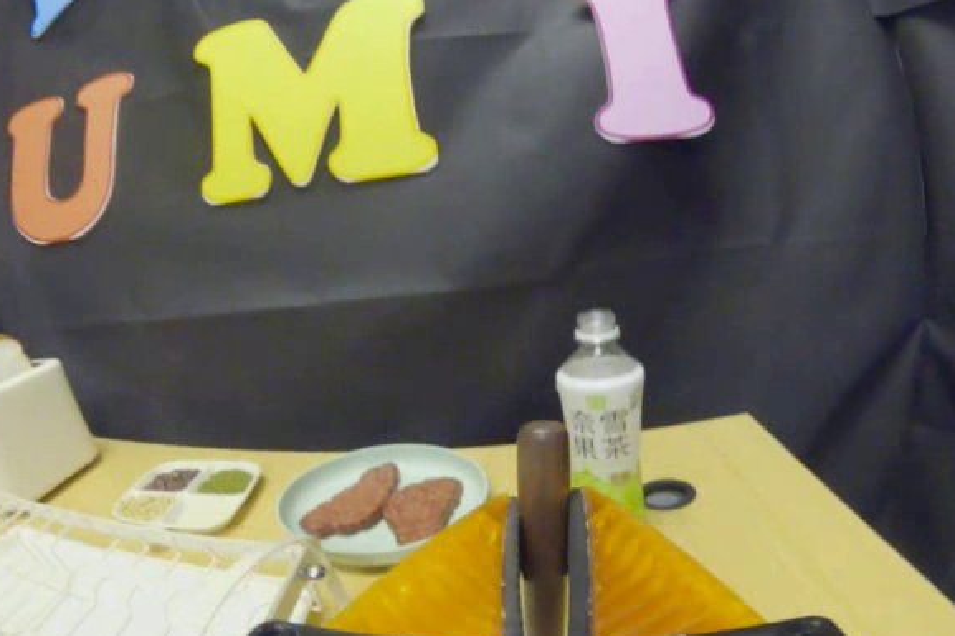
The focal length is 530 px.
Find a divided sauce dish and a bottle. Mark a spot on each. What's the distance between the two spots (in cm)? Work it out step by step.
Divided sauce dish: at (187, 493), depth ≈ 46.7 cm
Bottle: at (600, 408), depth ≈ 32.8 cm
Difference in the image plane ≈ 48.9 cm
Depth difference = 46.7 - 32.8 = 13.9 cm
Straight-line distance = √(difference in the image plane² + depth difference²) = √(48.9² + 13.9²) = 50.8 cm
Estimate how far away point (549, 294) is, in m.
0.671
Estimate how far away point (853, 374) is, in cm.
68.0
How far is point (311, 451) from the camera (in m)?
0.685
